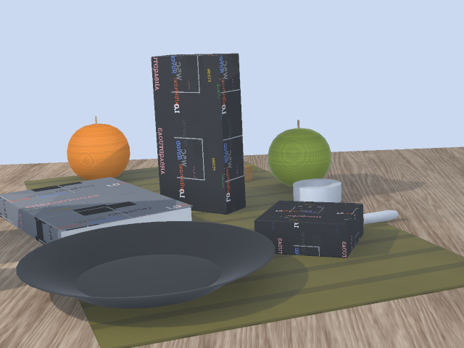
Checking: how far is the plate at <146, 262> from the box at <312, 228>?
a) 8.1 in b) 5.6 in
b)
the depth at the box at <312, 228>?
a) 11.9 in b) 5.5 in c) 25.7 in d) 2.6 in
c)
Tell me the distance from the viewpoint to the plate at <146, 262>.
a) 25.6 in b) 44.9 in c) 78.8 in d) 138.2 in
a)
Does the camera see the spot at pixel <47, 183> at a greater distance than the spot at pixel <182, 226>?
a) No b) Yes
b)
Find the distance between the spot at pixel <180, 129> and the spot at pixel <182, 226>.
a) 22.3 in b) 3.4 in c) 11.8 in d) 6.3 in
d)
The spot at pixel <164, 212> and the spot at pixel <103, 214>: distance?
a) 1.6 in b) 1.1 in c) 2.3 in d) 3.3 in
c)
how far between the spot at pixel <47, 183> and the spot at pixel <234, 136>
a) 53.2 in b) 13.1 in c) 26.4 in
b)
